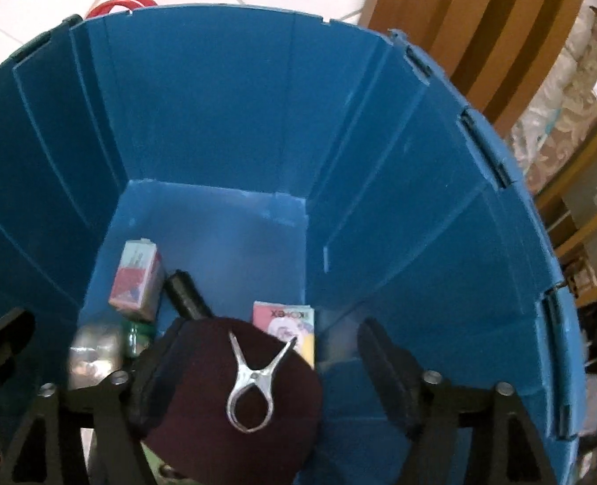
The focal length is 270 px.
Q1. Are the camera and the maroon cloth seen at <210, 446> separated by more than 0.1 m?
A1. Yes

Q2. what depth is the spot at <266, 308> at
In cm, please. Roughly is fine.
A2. 31

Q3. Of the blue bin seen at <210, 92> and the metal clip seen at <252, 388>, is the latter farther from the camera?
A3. No

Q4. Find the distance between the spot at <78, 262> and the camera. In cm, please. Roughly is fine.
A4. 28

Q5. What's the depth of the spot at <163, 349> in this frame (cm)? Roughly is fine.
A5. 9

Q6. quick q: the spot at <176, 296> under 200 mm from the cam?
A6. No

